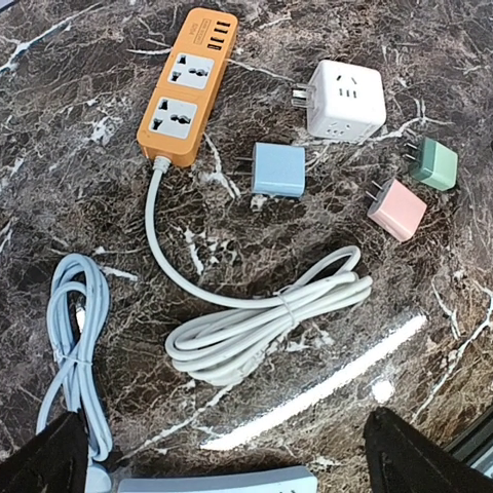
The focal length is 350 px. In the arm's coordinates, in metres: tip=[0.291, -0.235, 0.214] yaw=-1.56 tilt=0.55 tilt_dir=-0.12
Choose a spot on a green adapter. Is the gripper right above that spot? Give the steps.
Green adapter: at (432, 166)
Spot straight below the gripper: (212, 348)
Gap right in the image ≈ 0.213 m
Gap up in the image ≈ 0.152 m
Image right, in the arm's axes = (cos(yaw), sin(yaw)) = (cos(-1.56), sin(-1.56)) = (0.011, -1.000)
Image up, in the arm's axes = (-sin(yaw), cos(yaw)) = (1.000, 0.011)
Move = gap right × image right + gap up × image up = 0.213 × (0.011, -1.000) + 0.152 × (1.000, 0.011) = (0.154, -0.211) m
Target = tip + move = (0.291, -0.235) + (0.154, -0.211) = (0.445, -0.446) m
Distance to move = √(0.154² + (-0.211)²) = 0.261 m
Lined up (within 0.02 m)? 0.261 ≥ 0.02, so no
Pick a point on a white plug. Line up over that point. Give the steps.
White plug: at (341, 98)
Spot straight below the gripper: (212, 348)
Gap right in the image ≈ 0.107 m
Gap up in the image ≈ 0.194 m
Image right, in the arm's axes = (cos(yaw), sin(yaw)) = (cos(-1.56), sin(-1.56)) = (0.011, -1.000)
Image up, in the arm's axes = (-sin(yaw), cos(yaw)) = (1.000, 0.011)
Move = gap right × image right + gap up × image up = 0.107 × (0.011, -1.000) + 0.194 × (1.000, 0.011) = (0.195, -0.105) m
Target = tip + move = (0.291, -0.235) + (0.195, -0.105) = (0.486, -0.340) m
Distance to move = √(0.195² + (-0.105)²) = 0.221 m
Lined up before the move (within 0.02 m)? 0.221 ≥ 0.02, so no
